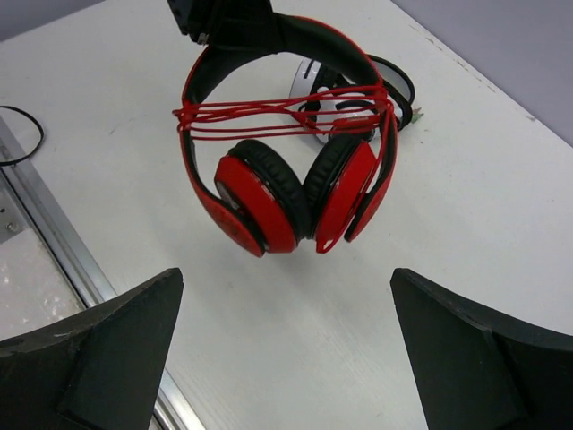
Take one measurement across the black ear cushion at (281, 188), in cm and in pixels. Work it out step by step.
Actual size ≈ 7.5 cm
Edges: (243, 141), (310, 224)
Size in pixels = √((310 - 243)² + (224 - 141)²) = 107 px
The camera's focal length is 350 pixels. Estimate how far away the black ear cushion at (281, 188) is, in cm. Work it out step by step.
Depth = focal length · actual size / size in pixels = 350 · 7.5 / 107 = 24.5 cm
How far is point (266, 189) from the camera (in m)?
0.234
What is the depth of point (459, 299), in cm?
10.3
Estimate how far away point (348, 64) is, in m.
0.300
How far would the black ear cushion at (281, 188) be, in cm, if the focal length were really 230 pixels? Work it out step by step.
Depth = focal length · actual size / size in pixels = 230 · 7.5 / 107 = 16.1 cm
